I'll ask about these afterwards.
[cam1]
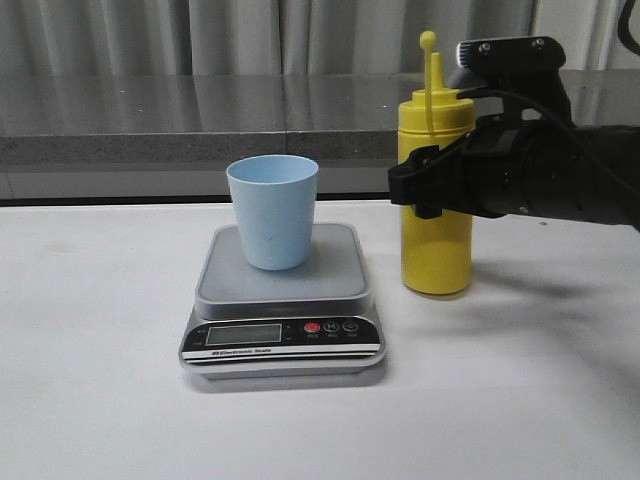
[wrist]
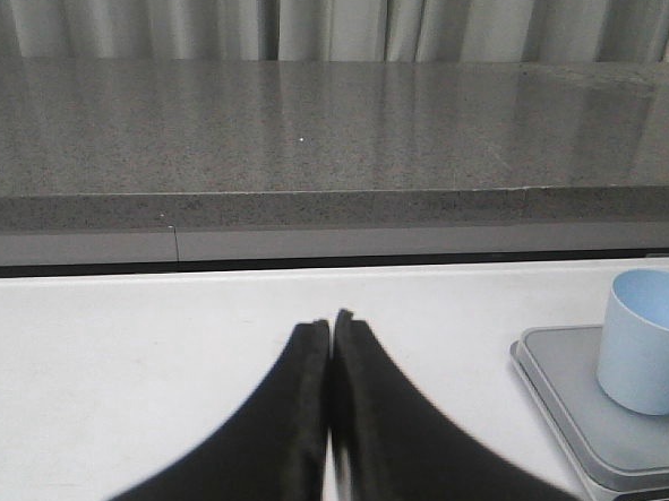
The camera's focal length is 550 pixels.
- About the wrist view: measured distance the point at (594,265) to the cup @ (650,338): 300 mm
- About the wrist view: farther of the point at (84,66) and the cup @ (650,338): the point at (84,66)
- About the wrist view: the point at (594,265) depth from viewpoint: 644 mm
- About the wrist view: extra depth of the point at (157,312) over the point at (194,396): 90 mm
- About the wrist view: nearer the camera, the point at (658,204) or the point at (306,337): the point at (306,337)
